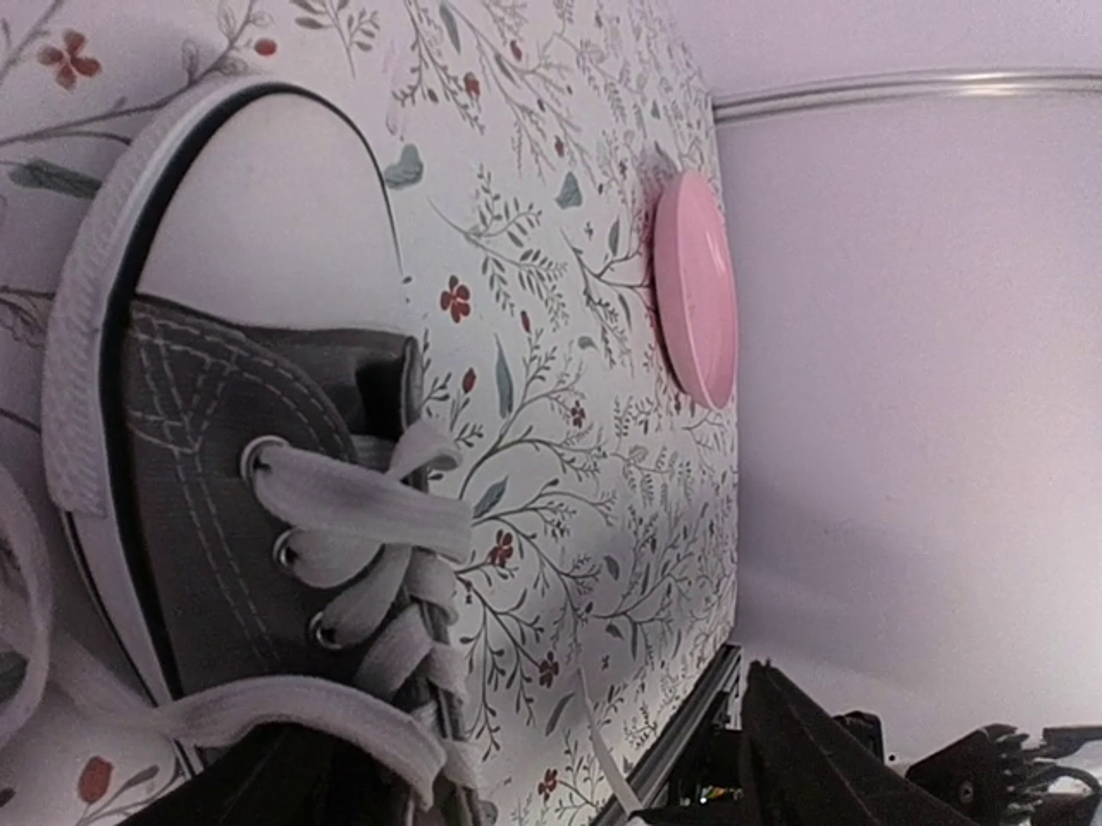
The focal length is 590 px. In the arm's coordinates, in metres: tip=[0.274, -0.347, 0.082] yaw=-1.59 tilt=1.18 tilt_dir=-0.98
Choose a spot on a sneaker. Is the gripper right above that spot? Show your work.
Sneaker: pixel (235, 437)
Going straight down, the gripper lands at: (271, 629)
Offset right in the picture ≈ -0.037 m
Offset up in the picture ≈ 0.045 m
Picture right, in the arm's axes = (cos(yaw), sin(yaw)) = (cos(-1.59), sin(-1.59)) = (-0.019, -1.000)
Picture up, in the arm's axes = (-sin(yaw), cos(yaw)) = (1.000, -0.019)
Move = offset right × picture right + offset up × picture up = -0.037 × (-0.019, -1.000) + 0.045 × (1.000, -0.019) = (0.046, 0.036) m
Target = tip + move = (0.274, -0.347) + (0.046, 0.036) = (0.320, -0.311) m
Distance to move = √(0.046² + 0.036²) = 0.058 m
Lined up (within 0.02 m)? 0.058 ≥ 0.02, so no
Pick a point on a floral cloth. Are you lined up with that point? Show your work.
Floral cloth: pixel (529, 124)
Going straight down, the gripper lands at: (271, 629)
Offset right in the picture ≈ 0.120 m
Offset up in the picture ≈ 0.199 m
Picture right, in the arm's axes = (cos(yaw), sin(yaw)) = (cos(-1.59), sin(-1.59)) = (-0.019, -1.000)
Picture up, in the arm's axes = (-sin(yaw), cos(yaw)) = (1.000, -0.019)
Move = offset right × picture right + offset up × picture up = 0.120 × (-0.019, -1.000) + 0.199 × (1.000, -0.019) = (0.197, -0.124) m
Target = tip + move = (0.274, -0.347) + (0.197, -0.124) = (0.471, -0.471) m
Distance to move = √(0.197² + (-0.124)²) = 0.233 m
Lined up (within 0.02 m)? 0.233 ≥ 0.02, so no
